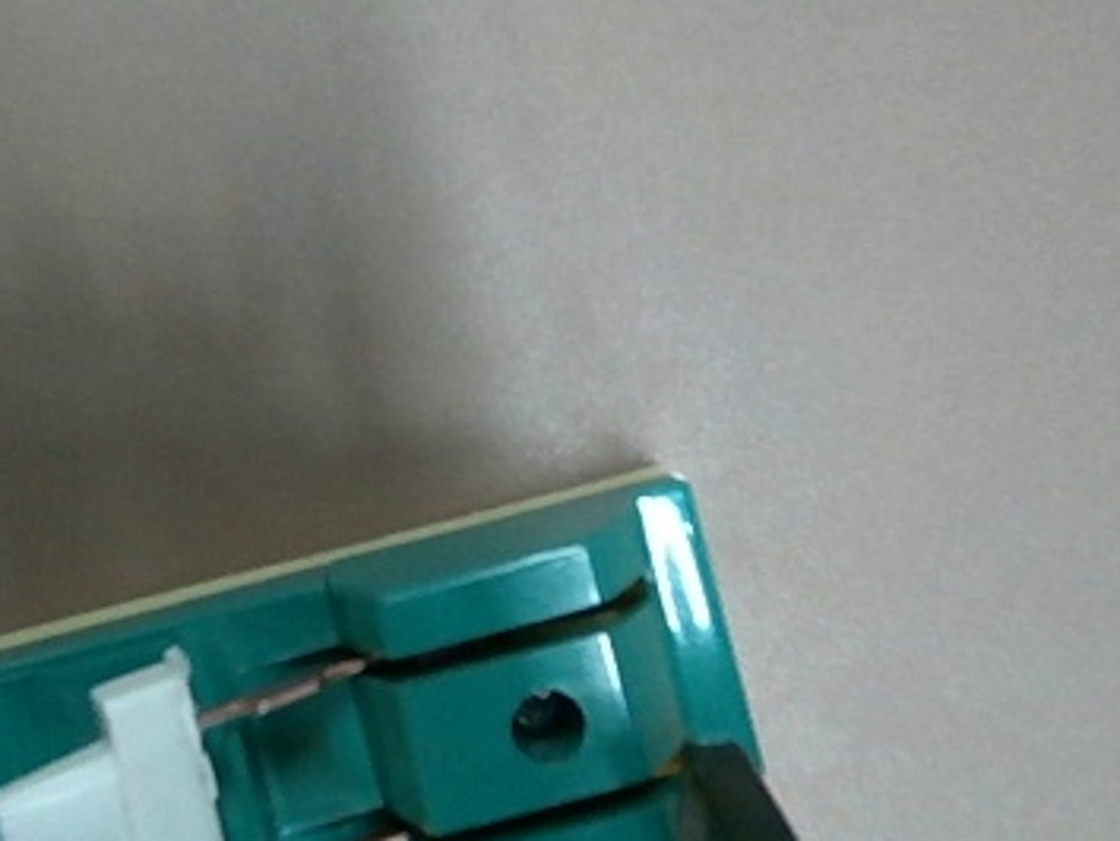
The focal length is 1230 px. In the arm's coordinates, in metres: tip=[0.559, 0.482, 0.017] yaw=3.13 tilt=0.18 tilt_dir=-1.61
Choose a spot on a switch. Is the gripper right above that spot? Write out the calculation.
Switch: at (488, 700)
Spot straight below the gripper: (319, 794)
Gap right in the image ≈ 0.022 m
Gap up in the image ≈ 0.016 m
Image right, in the arm's axes = (cos(yaw), sin(yaw)) = (cos(3.13), sin(3.13)) = (-1.000, 0.012)
Image up, in the arm's axes = (-sin(yaw), cos(yaw)) = (-0.012, -1.000)
Move = gap right × image right + gap up × image up = 0.022 × (-1.000, 0.012) + 0.016 × (-0.012, -1.000) = (-0.022, -0.016) m
Target = tip + move = (0.559, 0.482) + (-0.022, -0.016) = (0.537, 0.466) m
Length of the move = √((-0.022)² + (-0.016)²) = 0.027 m
Lined up (within 0.02 m)? 0.027 ≥ 0.02, so no
